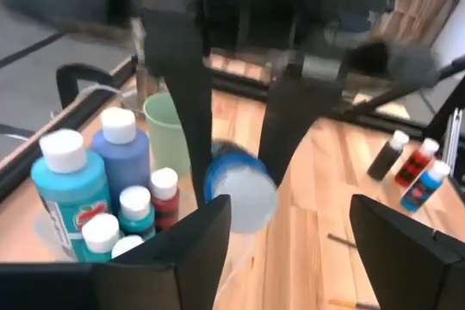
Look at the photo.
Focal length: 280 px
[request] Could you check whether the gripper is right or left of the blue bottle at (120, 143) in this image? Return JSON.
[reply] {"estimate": "right"}
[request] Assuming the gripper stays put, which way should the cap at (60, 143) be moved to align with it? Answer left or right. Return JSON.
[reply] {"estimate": "right"}
